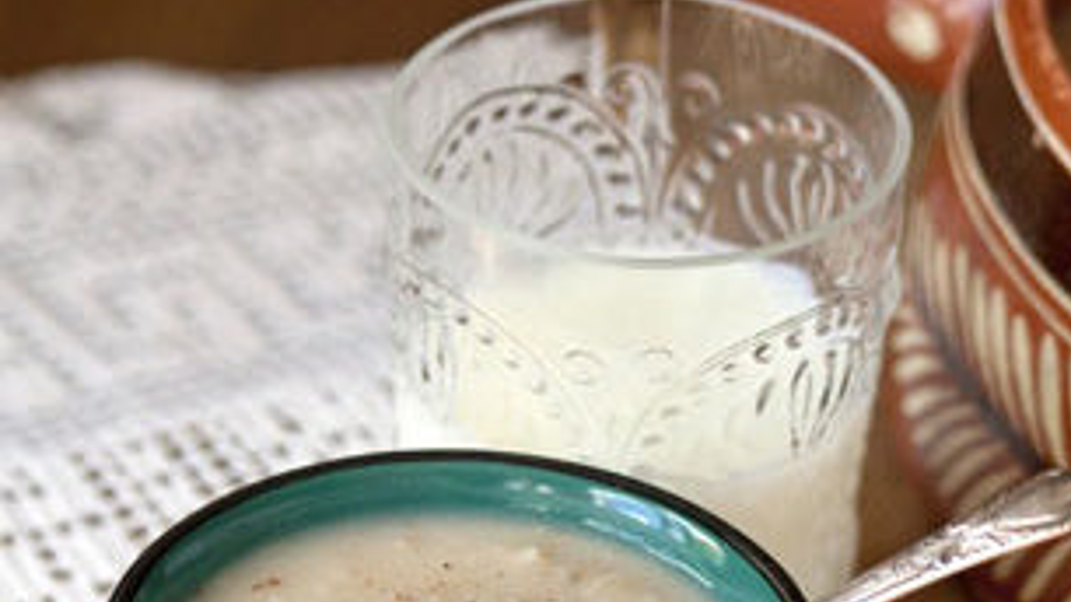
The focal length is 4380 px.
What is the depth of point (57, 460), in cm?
73.9
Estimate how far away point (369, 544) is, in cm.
59.7
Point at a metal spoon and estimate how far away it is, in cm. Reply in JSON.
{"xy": [915, 568], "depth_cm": 58.3}
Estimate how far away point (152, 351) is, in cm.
77.3
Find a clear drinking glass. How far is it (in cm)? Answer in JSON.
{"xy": [652, 253], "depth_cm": 70.8}
